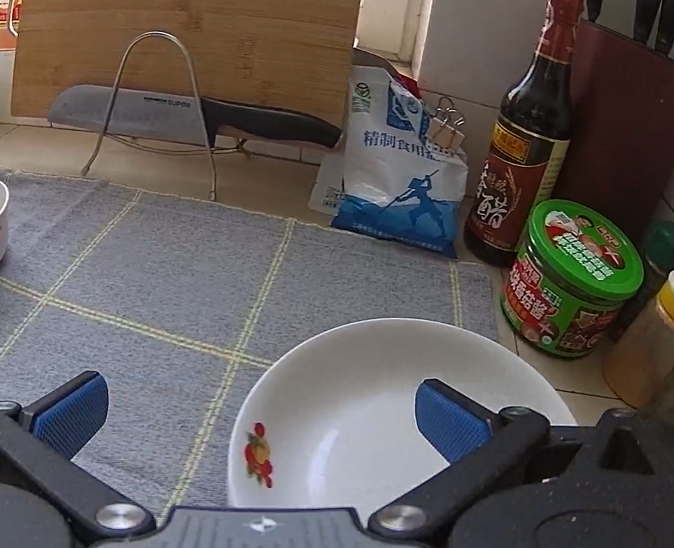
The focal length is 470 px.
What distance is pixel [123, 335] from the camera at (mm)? around 289 mm
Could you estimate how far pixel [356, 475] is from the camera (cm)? around 23.9 cm
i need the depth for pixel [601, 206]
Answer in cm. around 37.9 cm
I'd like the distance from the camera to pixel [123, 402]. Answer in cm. around 25.0 cm
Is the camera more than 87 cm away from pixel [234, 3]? no
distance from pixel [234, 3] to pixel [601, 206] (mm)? around 378 mm
